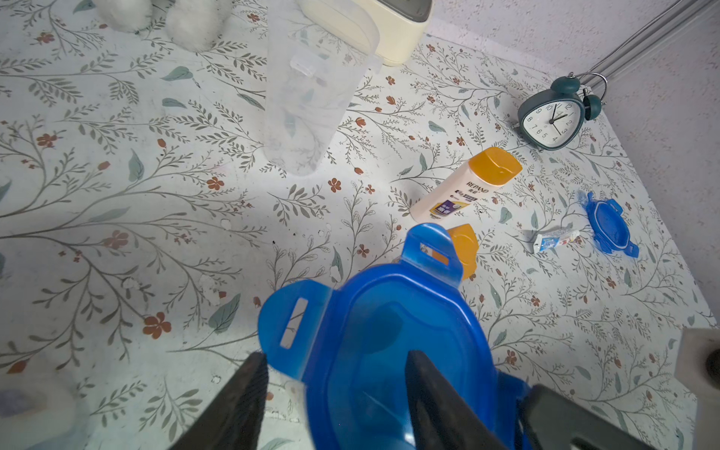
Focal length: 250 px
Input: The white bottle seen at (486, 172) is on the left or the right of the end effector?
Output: right
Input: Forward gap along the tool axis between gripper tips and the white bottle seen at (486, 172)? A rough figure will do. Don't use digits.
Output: fifteen centimetres
